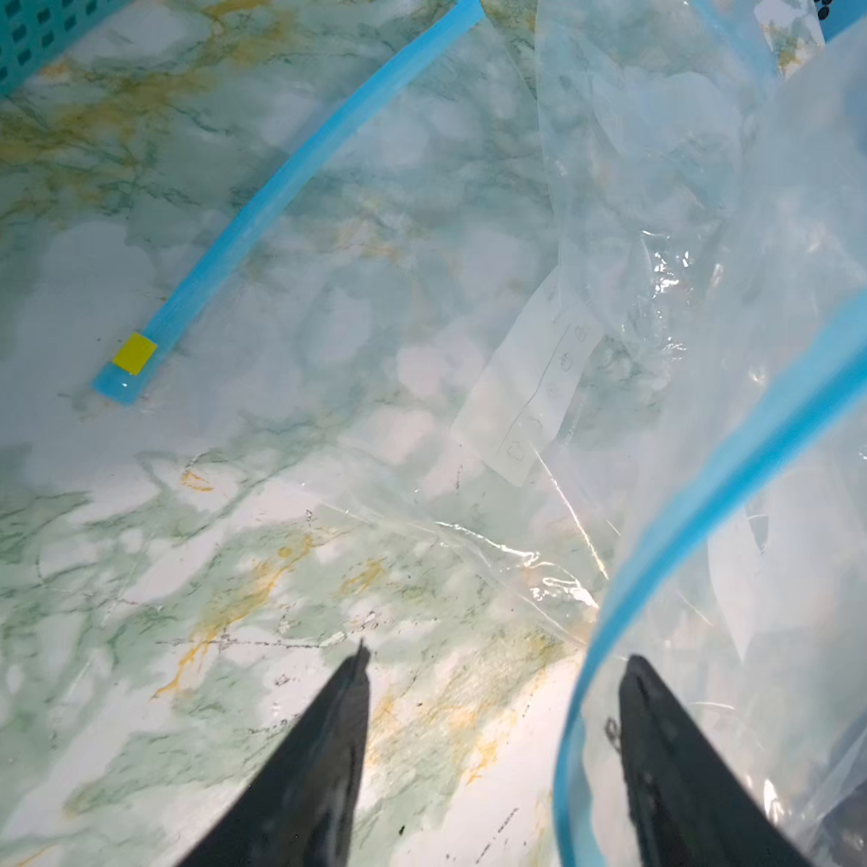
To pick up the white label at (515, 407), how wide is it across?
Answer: Just about 5.5cm.
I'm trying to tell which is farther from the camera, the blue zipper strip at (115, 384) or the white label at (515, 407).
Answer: The white label, I'd say.
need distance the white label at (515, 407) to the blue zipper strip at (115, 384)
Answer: 18.6cm
